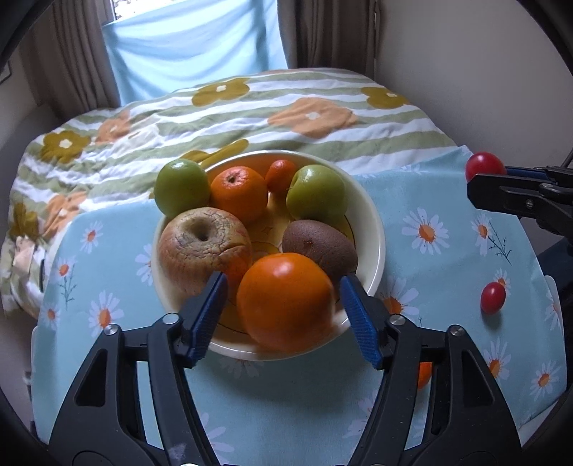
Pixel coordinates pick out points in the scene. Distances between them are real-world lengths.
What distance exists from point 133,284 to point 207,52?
54.95 inches

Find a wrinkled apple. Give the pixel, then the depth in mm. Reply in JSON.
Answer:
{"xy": [200, 247], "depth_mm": 131}

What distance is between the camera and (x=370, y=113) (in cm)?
68.1

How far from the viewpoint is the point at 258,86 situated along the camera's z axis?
2.680 feet

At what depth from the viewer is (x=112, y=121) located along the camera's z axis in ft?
2.675

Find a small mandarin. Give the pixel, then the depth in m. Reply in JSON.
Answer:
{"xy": [281, 175], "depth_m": 0.210}

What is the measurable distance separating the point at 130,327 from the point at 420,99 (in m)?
1.238

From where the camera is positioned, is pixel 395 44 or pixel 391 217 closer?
pixel 391 217

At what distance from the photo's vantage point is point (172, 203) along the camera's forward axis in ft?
0.528

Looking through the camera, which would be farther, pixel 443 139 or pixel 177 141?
pixel 177 141

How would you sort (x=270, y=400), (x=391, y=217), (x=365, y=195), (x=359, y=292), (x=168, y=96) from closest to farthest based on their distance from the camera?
(x=359, y=292), (x=270, y=400), (x=365, y=195), (x=391, y=217), (x=168, y=96)

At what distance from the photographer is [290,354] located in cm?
11.8

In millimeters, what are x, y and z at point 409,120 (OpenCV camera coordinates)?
(424, -334, 609)

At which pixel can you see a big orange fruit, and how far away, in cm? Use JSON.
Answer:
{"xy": [284, 301], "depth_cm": 10.0}

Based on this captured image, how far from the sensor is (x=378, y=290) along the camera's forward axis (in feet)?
0.572

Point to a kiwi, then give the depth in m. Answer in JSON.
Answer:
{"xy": [318, 247], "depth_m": 0.152}

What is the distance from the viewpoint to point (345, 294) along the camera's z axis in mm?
105

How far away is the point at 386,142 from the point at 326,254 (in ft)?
1.823

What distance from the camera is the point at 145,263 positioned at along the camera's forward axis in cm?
20.0

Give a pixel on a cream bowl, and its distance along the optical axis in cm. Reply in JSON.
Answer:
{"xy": [372, 229], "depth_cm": 17.6}

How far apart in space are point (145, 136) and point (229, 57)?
2.642 ft

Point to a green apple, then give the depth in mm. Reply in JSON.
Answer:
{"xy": [317, 197], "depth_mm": 176}

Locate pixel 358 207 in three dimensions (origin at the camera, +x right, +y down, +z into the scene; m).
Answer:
(0.067, -0.010, 0.195)
